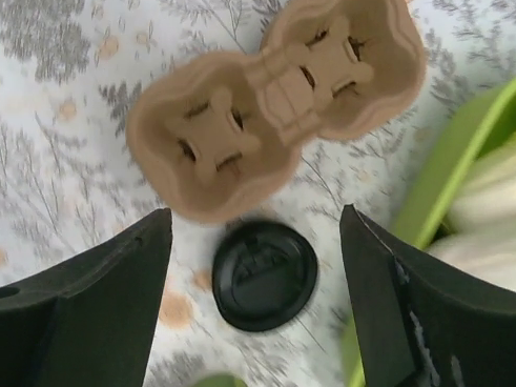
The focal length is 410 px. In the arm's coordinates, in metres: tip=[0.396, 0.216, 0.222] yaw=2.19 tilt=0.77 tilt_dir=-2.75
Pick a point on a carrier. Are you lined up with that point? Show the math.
Carrier: pixel (275, 98)
Spot straight below the gripper: (211, 161)
Gap right in the image: about 0.040 m
Gap up in the image: about 0.048 m
Image right, in the arm's axes = (cos(yaw), sin(yaw)) = (cos(2.19), sin(2.19)) = (-0.580, 0.814)
Image up, in the arm's axes = (-sin(yaw), cos(yaw)) = (-0.814, -0.580)
Move = gap right * image right + gap up * image up = 0.040 * (-0.580, 0.814) + 0.048 * (-0.814, -0.580) = (-0.062, 0.005) m
Goal = tip + move = (0.396, 0.216) + (-0.062, 0.005) = (0.334, 0.221) m
Distance to move = sqrt((-0.062)^2 + 0.005^2) = 0.062 m
Lined up (within 0.02 m)? 0.062 >= 0.02, so no
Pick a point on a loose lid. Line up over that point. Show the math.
Loose lid: pixel (265, 272)
Spot straight below the gripper: (211, 161)
Gap right in the image: about 0.046 m
Gap up in the image: about -0.098 m
Image right, in the arm's axes = (cos(yaw), sin(yaw)) = (cos(2.19), sin(2.19)) = (-0.580, 0.814)
Image up, in the arm's axes = (-sin(yaw), cos(yaw)) = (-0.814, -0.580)
Move = gap right * image right + gap up * image up = 0.046 * (-0.580, 0.814) + (-0.098) * (-0.814, -0.580) = (0.053, 0.094) m
Goal = tip + move = (0.396, 0.216) + (0.053, 0.094) = (0.449, 0.310) m
Distance to move = sqrt(0.053^2 + 0.094^2) = 0.108 m
Lined up before the move (within 0.02 m)? 0.108 >= 0.02, so no
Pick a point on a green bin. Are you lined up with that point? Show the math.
Green bin: pixel (470, 150)
Spot straight below the gripper: (211, 161)
Gap right in the image: about 0.186 m
Gap up in the image: about 0.010 m
Image right, in the arm's axes = (cos(yaw), sin(yaw)) = (cos(2.19), sin(2.19)) = (-0.580, 0.814)
Image up, in the arm's axes = (-sin(yaw), cos(yaw)) = (-0.814, -0.580)
Move = gap right * image right + gap up * image up = 0.186 * (-0.580, 0.814) + 0.010 * (-0.814, -0.580) = (-0.116, 0.146) m
Goal = tip + move = (0.396, 0.216) + (-0.116, 0.146) = (0.280, 0.362) m
Distance to move = sqrt((-0.116)^2 + 0.146^2) = 0.186 m
Lined up (within 0.02 m)? 0.186 >= 0.02, so no
